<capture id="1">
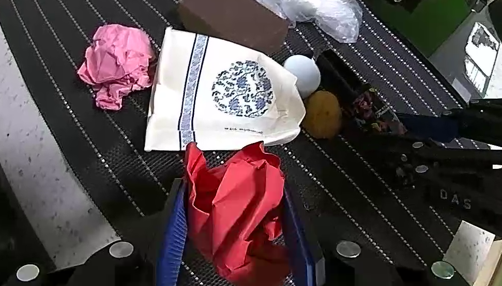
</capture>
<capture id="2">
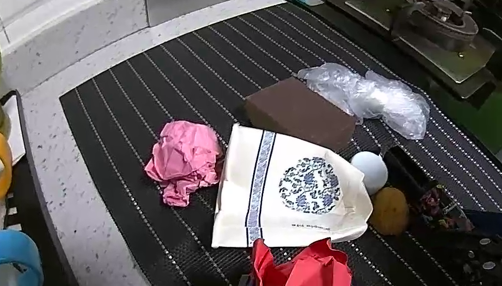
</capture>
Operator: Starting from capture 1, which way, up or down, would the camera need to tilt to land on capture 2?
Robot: Up
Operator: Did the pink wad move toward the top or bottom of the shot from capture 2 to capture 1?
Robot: Top
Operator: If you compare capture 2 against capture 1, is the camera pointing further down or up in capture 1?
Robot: Down
